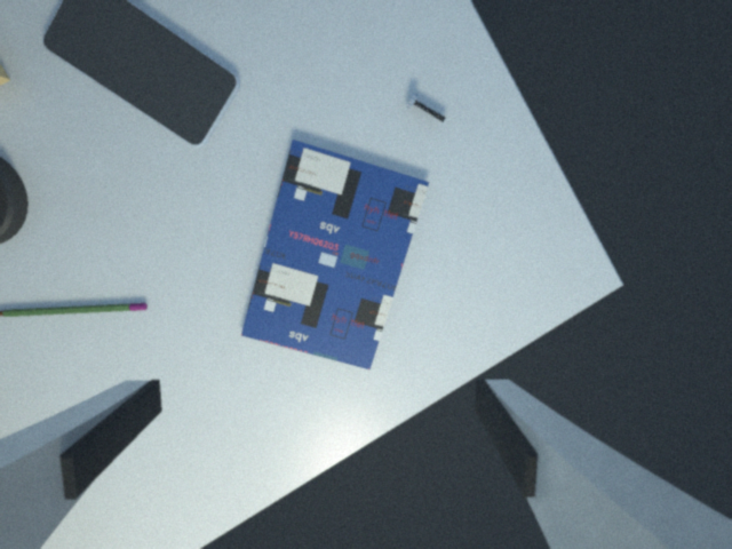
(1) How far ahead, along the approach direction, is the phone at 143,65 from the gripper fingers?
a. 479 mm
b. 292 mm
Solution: b. 292 mm
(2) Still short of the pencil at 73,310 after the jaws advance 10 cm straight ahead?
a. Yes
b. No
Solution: a. Yes
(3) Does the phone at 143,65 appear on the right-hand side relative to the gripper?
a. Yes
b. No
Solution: b. No
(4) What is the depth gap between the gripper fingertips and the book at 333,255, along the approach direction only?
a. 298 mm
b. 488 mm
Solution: a. 298 mm
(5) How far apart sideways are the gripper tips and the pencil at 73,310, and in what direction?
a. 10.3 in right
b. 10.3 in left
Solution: b. 10.3 in left
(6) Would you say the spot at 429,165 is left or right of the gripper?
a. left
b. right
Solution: b. right
